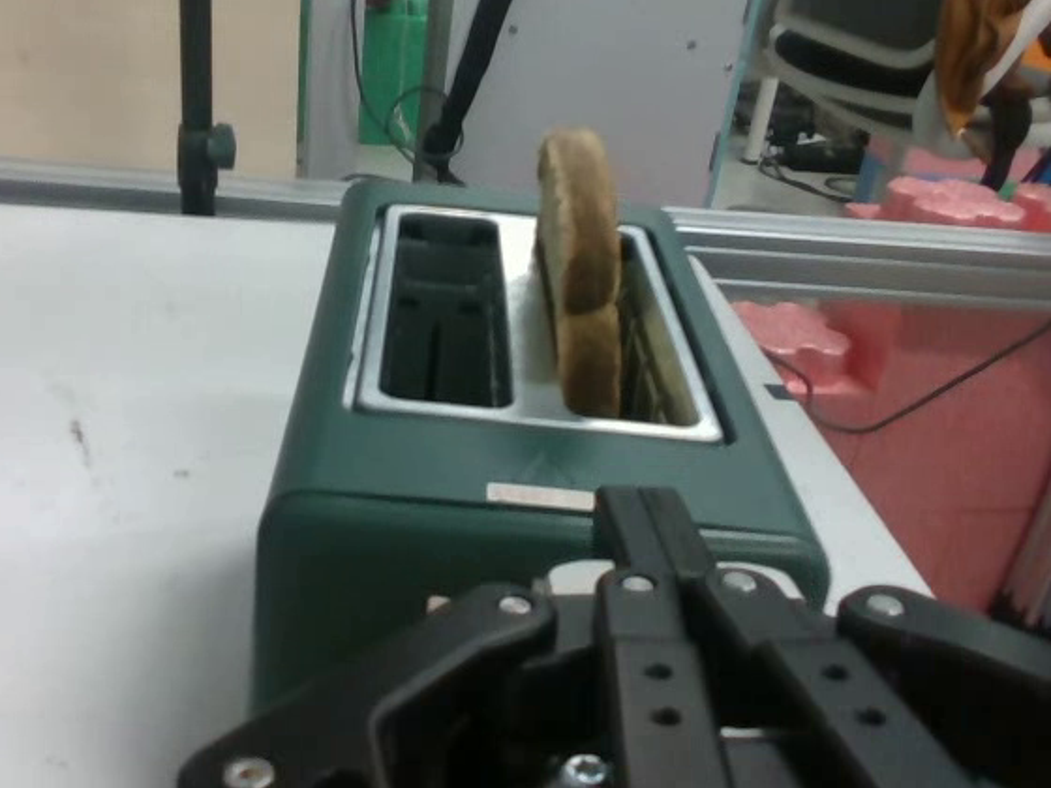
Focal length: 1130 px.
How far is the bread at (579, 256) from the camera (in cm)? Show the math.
Physical size ≈ 7.5 cm
Endpoints: (571, 130), (590, 415)
Apparent size = √((590 − 571)² + (415 − 130)²) = 286 px
Distance from the camera = focal length × physical size ÷ apparent size = 1130 × 7.5 ÷ 286 = 29.6 cm
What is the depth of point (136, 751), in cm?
34.6
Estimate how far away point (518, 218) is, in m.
0.37
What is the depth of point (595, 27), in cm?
105.3
